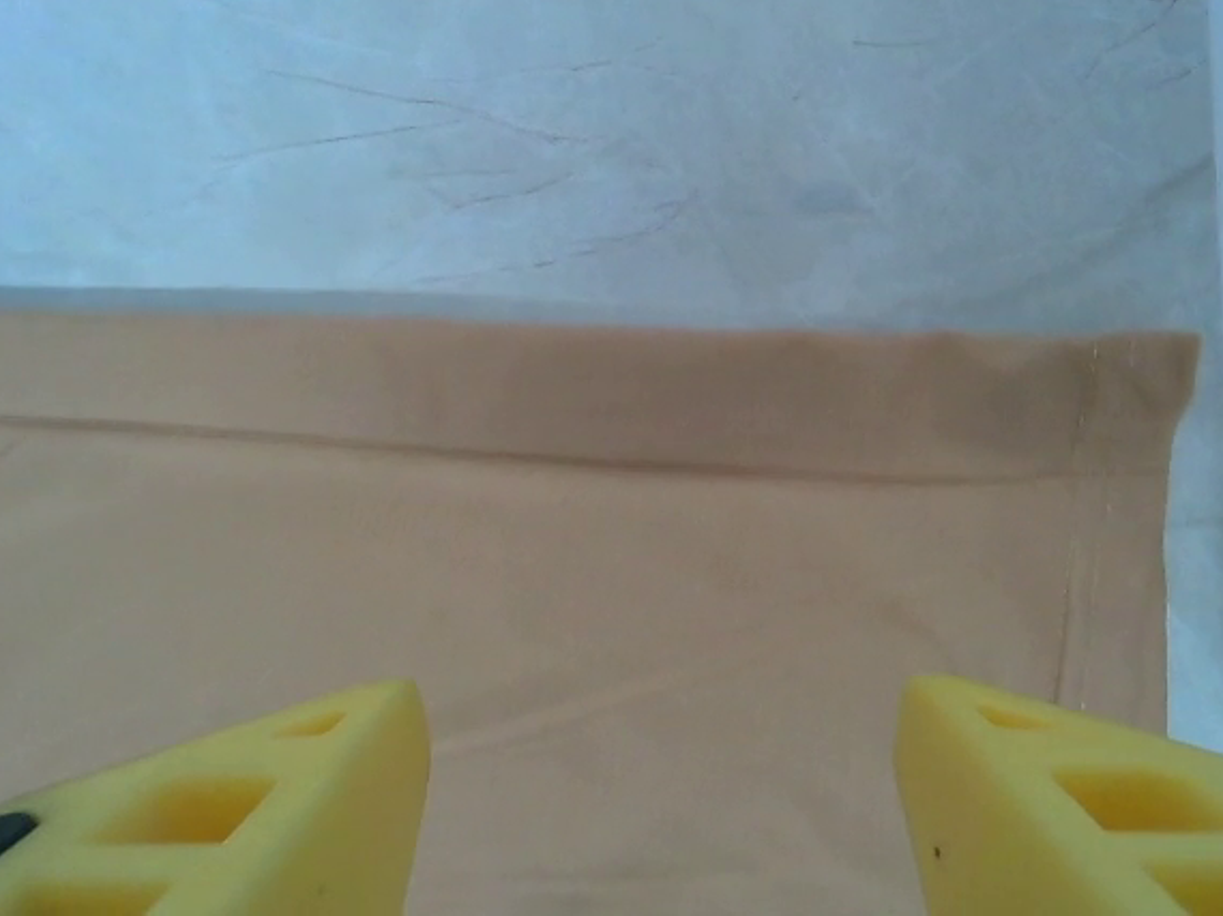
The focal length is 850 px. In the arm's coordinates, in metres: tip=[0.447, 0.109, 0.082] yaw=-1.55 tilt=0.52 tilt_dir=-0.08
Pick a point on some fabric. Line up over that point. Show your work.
Fabric: pixel (614, 530)
Going straight down, the gripper lands at: (638, 613)
Error right in the image ≈ -0.004 m
Error up in the image ≈ 0.015 m
Image right, in the arm's axes = (cos(yaw), sin(yaw)) = (cos(-1.55), sin(-1.55)) = (0.021, -1.000)
Image up, in the arm's axes = (-sin(yaw), cos(yaw)) = (1.000, 0.021)
Move = error right × image right + error up × image up = -0.004 × (0.021, -1.000) + 0.015 × (1.000, 0.021) = (0.015, 0.004) m
Goal = tip + move = (0.447, 0.109) + (0.015, 0.004) = (0.462, 0.113) m
Length of the move = √(0.015² + 0.004²) = 0.016 m
Already lined up (within 0.02 m)? 0.016 < 0.02, so yes
